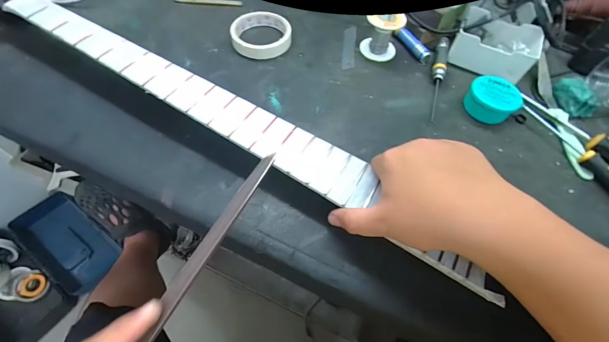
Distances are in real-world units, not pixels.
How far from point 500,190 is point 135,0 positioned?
1.956 ft

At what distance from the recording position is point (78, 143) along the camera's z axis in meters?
0.37

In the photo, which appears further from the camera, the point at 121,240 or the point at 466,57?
the point at 121,240

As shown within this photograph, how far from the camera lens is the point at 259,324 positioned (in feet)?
3.14

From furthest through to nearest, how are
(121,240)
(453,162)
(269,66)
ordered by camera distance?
(121,240) → (269,66) → (453,162)

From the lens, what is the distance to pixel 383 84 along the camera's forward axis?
42.5cm

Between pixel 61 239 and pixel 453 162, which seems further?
pixel 61 239

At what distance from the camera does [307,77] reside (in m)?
0.43

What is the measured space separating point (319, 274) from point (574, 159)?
0.34 metres

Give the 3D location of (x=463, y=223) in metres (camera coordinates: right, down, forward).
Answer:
(0.117, 0.039, 0.222)

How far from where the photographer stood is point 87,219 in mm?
1040

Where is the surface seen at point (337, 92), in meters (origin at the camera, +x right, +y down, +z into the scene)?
(0.046, -0.109, 0.417)

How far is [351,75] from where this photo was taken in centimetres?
43.5

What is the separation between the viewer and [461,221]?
223 millimetres

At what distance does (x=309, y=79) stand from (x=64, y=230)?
1069mm

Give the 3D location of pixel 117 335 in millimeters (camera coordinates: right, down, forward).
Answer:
(-110, 97, 177)

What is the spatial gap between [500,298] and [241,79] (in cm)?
38.3

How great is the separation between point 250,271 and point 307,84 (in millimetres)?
754

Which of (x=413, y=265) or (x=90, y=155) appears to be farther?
(x=90, y=155)

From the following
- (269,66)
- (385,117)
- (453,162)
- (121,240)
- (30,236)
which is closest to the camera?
(453,162)

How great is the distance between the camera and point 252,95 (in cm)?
40.1

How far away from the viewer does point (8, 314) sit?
0.91 m

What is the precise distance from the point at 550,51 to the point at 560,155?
9.28 inches
